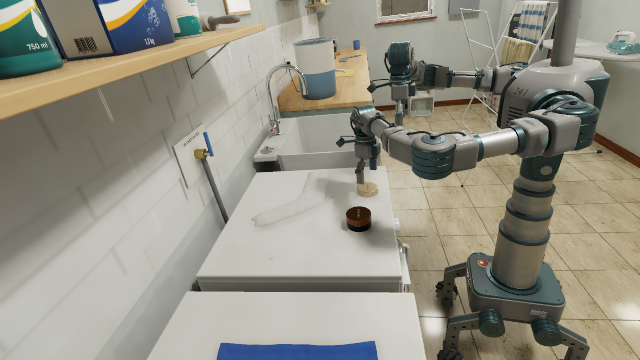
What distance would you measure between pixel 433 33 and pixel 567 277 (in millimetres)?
3335

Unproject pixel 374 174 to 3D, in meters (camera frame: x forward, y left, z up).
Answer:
(1.254, -0.213, 0.021)

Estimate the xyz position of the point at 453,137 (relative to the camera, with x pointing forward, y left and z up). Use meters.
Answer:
(0.740, -0.308, 0.098)

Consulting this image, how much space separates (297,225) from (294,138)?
935 mm

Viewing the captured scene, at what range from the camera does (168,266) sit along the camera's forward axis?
0.875m

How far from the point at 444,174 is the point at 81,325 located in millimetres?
800

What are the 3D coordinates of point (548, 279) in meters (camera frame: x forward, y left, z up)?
(1.275, -0.907, -0.395)

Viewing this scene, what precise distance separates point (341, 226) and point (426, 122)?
133.95 inches

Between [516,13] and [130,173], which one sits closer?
[130,173]

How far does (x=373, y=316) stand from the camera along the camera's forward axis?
0.699 m

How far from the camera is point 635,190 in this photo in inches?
92.56

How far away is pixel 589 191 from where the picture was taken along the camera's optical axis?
240.3 cm

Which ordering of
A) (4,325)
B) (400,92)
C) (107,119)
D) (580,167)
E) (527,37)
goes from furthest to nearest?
1. (580,167)
2. (527,37)
3. (400,92)
4. (107,119)
5. (4,325)

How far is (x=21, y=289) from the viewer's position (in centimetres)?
50.6

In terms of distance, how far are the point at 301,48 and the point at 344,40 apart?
251.0cm

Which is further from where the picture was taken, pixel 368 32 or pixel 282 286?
pixel 368 32

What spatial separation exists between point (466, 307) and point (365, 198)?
1.008m

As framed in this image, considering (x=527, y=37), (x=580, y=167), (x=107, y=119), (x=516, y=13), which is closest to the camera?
(x=107, y=119)

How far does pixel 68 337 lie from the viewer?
57.9 cm

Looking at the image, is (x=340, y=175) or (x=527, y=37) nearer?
(x=340, y=175)

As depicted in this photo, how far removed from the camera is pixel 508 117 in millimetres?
980

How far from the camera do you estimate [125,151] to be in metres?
0.737

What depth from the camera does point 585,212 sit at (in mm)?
2202
